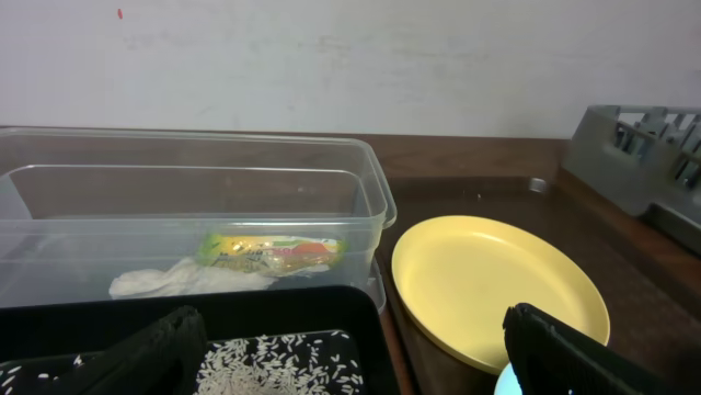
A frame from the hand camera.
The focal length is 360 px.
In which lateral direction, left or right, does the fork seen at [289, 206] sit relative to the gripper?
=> not in view
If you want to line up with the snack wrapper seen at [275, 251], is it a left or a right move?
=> left
